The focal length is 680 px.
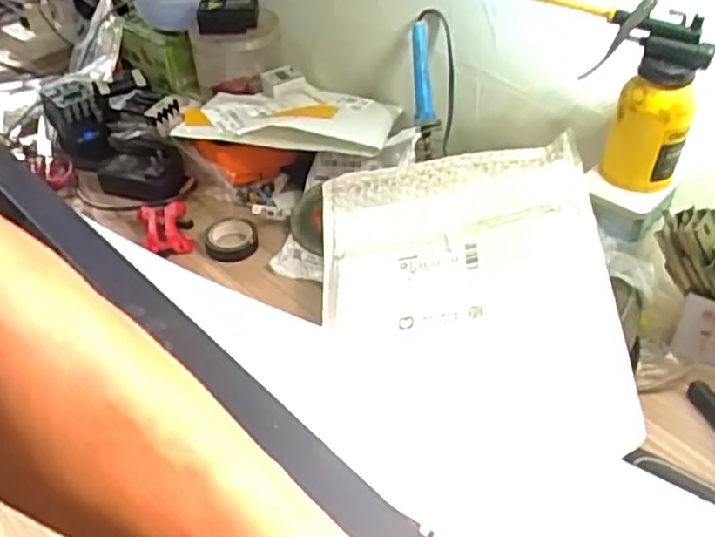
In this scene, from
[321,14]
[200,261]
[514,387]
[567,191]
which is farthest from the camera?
[321,14]

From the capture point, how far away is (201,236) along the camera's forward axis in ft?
2.372

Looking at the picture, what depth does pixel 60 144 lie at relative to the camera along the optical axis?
2.702 feet

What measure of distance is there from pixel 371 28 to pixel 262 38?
14.4 centimetres

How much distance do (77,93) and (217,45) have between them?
0.570ft

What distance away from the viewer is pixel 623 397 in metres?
0.461

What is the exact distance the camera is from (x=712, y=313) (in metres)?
0.556

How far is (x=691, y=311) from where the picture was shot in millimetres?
562

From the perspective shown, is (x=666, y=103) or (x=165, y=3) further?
(x=165, y=3)

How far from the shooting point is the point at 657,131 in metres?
0.535

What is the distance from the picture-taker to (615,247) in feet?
1.869

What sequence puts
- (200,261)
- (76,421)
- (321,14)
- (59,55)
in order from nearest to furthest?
(76,421)
(200,261)
(321,14)
(59,55)

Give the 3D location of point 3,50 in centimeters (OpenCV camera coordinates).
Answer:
(-54.6, -33.5, 104.4)

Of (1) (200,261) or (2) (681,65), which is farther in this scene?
(1) (200,261)

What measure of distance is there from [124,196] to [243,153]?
146mm

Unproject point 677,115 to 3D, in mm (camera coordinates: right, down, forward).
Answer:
(249, -119, 527)

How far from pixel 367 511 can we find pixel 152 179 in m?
0.497

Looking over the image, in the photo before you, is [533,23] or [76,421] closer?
[76,421]

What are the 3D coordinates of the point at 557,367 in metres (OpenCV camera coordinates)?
(0.141, 0.070, 0.478)

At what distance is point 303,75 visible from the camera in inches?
34.49

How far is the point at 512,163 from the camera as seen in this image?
0.630 metres

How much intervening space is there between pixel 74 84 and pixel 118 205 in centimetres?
15.7

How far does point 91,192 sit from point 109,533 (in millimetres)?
610
